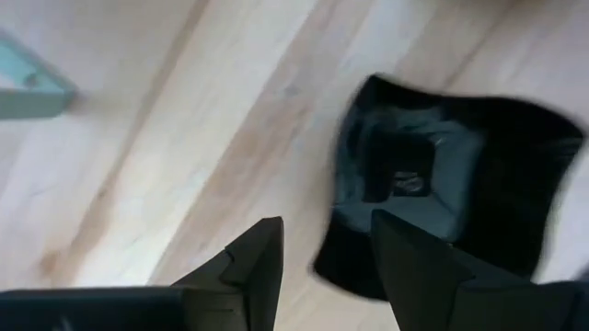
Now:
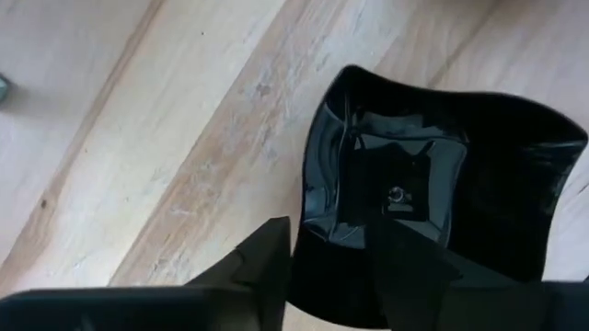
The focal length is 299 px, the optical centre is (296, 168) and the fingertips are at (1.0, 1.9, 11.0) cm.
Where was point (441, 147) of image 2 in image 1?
[456, 142]
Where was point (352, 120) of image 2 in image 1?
[374, 121]
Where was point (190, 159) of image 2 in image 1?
[227, 154]
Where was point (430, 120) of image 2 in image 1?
[446, 118]
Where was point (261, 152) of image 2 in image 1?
[291, 146]
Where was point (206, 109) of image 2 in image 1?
[241, 110]
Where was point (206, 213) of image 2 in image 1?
[242, 202]
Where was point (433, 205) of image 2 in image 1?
[447, 194]
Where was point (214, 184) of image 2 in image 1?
[249, 175]
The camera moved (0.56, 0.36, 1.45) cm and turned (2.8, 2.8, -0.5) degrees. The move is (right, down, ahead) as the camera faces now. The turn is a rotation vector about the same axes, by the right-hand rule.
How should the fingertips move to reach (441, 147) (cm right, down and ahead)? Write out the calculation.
Match in image 1: (456, 142)
Lens distortion: small
Corrected for the turn = (456, 142) rotated by (-2.8, -2.8, 0.5) degrees = (437, 158)
Parallax in y = 158 - 147 = 11 px
Pixels from centre = 158 - 168 = -10 px
Depth = (focal length × move down - pixels from centre × move ahead) / parallax = (299 × 0.36 - (-10) × 1.45) / 11 = (107.64 - (-14.5)) / 11 = 122.14 / 11 = 11.1 cm
Right of the camera = (x - centre x) × depth / focal length = (441 - 296) × 11.1 / 299 = 5.4 cm
Down from the camera = (y - centre y) × depth / focal length = (147 - 168) × 11.1 / 299 = -0.8 cm
Offset = (right, down, depth) - fingertips = (5.4, -0.8, 11.1) - (1.0, 1.9, 11.0) = (4.4, -2.7, 0.1) cm
Would closing now pinch that exact spot? no
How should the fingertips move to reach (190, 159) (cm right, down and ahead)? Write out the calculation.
Match in image 1: (227, 154)
Lens distortion: small
Corrected for the turn = (227, 154) rotated by (-2.8, -2.8, 0.5) degrees = (212, 168)
Parallax in x = 212 - 190 = 22 px
Pixels from centre = 212 - 296 = -84 px
Depth = (focal length × move right - pixels from centre × move ahead) / parallax = (299 × 0.56 - (-84) × 1.45) / 22 = (167.44 - (-121.8)) / 22 = 289.24 / 22 = 13.1 cm
Right of the camera = (x - centre x) × depth / focal length = (190 - 296) × 13.1 / 299 = -4.6 cm
Down from the camera = (y - centre y) × depth / focal length = (159 - 168) × 13.1 / 299 = -0.4 cm
Offset = (right, down, depth) - fingertips = (-4.6, -0.4, 13.1) - (1.0, 1.9, 11.0) = (-5.6, -2.3, 2.1) cm
Would closing now pinch that exact spot? no
